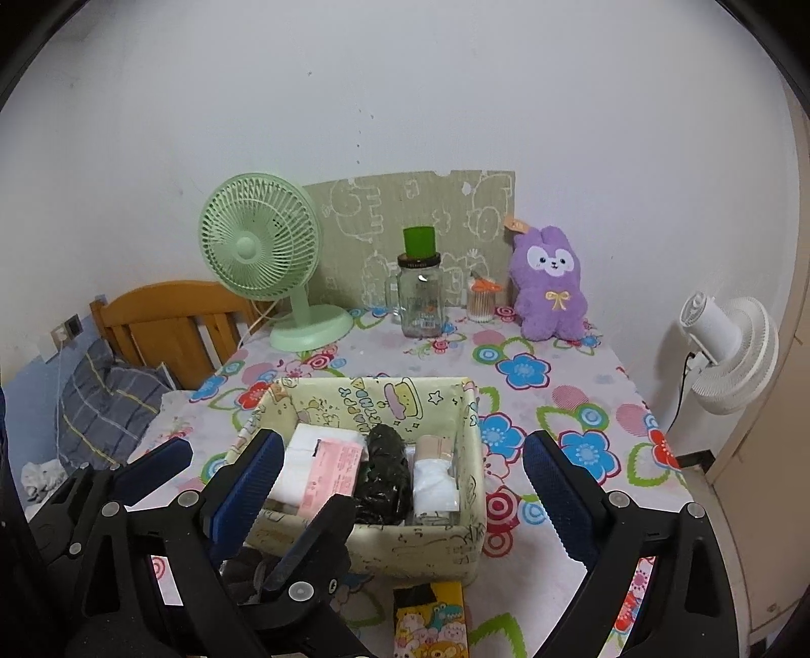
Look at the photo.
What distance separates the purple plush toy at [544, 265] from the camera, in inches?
19.4
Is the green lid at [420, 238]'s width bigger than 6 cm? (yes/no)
no
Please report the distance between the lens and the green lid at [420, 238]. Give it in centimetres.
47.7
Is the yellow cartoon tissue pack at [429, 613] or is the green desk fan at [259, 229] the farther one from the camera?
green desk fan
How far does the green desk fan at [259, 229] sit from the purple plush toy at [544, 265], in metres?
0.465
